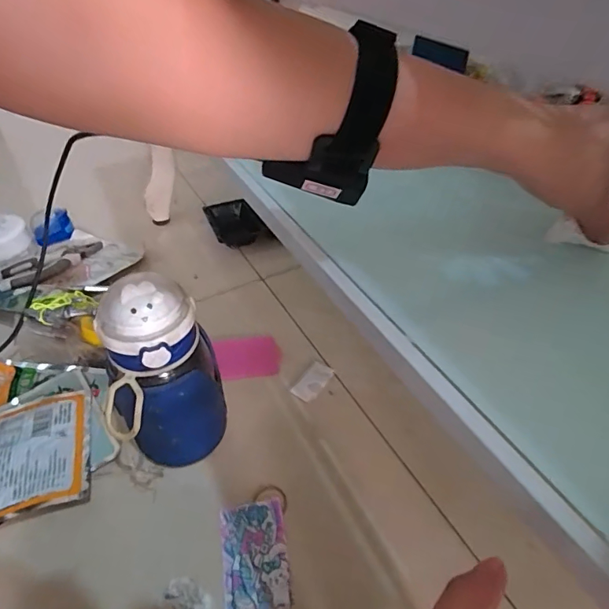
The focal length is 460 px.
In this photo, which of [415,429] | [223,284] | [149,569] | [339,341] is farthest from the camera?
[223,284]

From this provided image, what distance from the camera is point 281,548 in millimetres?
373

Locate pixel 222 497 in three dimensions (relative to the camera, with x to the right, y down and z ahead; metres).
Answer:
(-0.075, 0.178, 0.411)

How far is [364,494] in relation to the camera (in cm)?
41.2

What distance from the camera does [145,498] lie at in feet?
1.333

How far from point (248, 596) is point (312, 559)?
0.058 meters

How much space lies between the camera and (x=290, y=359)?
21.07 inches

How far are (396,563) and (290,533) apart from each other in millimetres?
89

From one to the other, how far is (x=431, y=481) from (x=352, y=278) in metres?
0.220

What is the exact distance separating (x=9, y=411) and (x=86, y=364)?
8.6cm

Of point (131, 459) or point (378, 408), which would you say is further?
point (378, 408)

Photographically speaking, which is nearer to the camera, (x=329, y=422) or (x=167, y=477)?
(x=167, y=477)

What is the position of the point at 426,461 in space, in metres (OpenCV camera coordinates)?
(0.115, 0.149, 0.432)

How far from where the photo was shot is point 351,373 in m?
0.514

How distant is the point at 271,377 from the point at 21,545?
0.277 meters

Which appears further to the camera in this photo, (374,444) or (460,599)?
(374,444)

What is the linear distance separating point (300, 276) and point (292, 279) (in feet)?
0.039

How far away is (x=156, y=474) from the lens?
1.380 feet

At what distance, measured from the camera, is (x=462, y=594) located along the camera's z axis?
0.177m

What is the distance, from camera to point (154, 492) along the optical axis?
411 millimetres

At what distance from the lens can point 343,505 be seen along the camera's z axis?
405 mm

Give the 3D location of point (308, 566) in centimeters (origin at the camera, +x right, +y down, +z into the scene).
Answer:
(0.4, 21.3, 36.4)

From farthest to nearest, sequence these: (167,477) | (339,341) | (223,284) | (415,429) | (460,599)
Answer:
(223,284) → (339,341) → (415,429) → (167,477) → (460,599)
